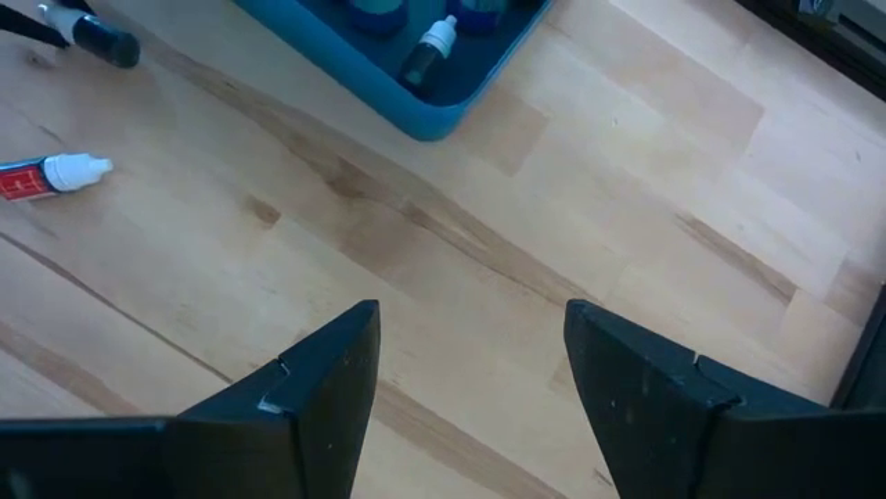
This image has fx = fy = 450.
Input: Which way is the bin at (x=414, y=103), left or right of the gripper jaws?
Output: Left, I think.
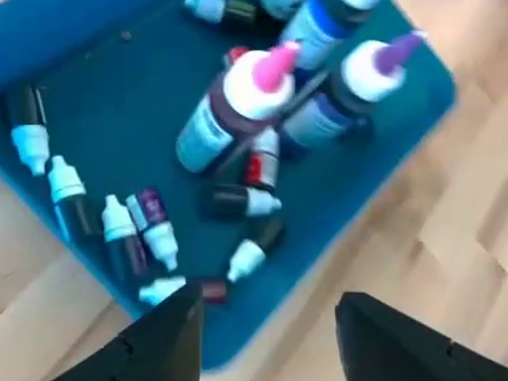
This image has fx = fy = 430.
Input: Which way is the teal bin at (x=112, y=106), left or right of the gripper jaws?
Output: Left, I think.
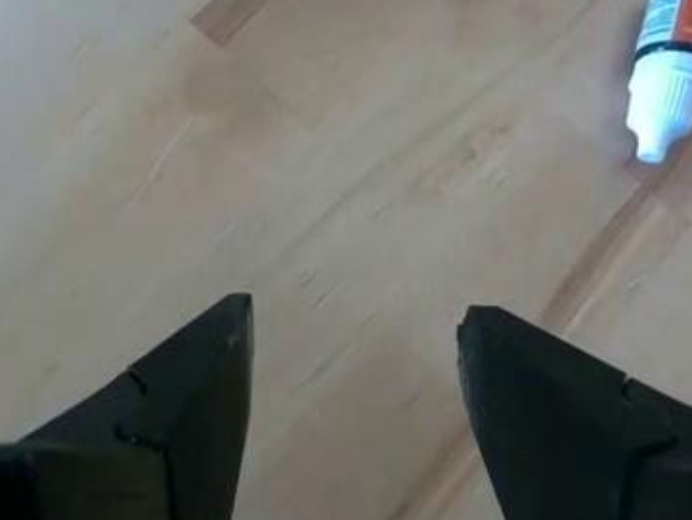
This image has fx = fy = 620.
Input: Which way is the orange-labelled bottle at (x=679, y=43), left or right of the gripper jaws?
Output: Right, I think.
